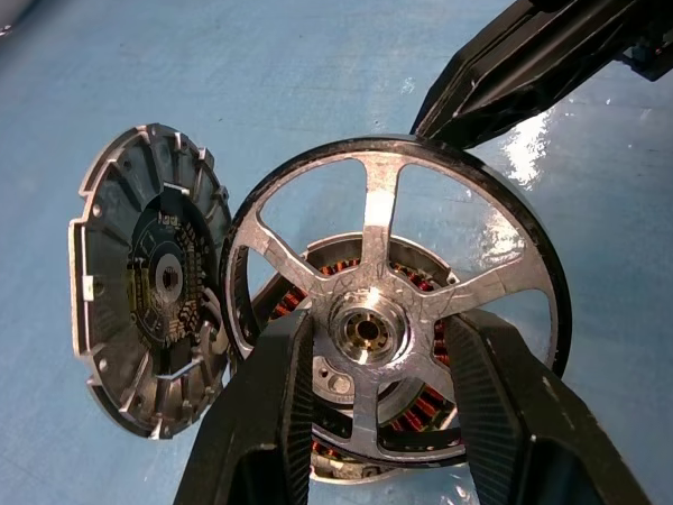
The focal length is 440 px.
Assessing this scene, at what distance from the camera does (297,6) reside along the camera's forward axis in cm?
38.4

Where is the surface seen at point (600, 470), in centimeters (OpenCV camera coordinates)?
(3.4, 2.8, 5.5)

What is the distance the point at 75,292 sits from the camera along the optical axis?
10.1 centimetres

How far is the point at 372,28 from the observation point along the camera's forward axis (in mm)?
347

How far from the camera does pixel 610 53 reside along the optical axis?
11.6cm

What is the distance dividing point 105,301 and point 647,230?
223 millimetres

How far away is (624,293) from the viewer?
0.191 m

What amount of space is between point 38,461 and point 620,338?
292mm

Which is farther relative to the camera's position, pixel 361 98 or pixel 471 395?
pixel 361 98

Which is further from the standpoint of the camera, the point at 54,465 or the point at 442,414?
the point at 54,465

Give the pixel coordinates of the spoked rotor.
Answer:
(514, 236)

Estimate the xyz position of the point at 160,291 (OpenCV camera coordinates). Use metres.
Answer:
(-0.054, 0.012, 0.136)

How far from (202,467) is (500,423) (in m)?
0.044

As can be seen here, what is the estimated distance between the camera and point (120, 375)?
0.365ft

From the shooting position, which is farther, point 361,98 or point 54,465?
point 361,98

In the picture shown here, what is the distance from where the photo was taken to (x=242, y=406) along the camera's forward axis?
0.067 m

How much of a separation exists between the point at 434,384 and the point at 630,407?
122 millimetres

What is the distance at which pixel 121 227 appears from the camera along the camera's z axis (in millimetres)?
117
